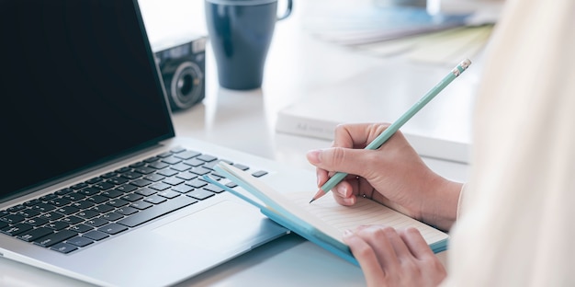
### Which is nearest the camera out of the keyboard key near column 156, row 212 and the camera near column 183, row 70?
keyboard key

### What's the range from the camera to the point at column 302, row 224, in inches? Number only.
39.2

### How far is the pencil near column 398, row 123 from where the picture was taken, in inches? Number only.
44.2

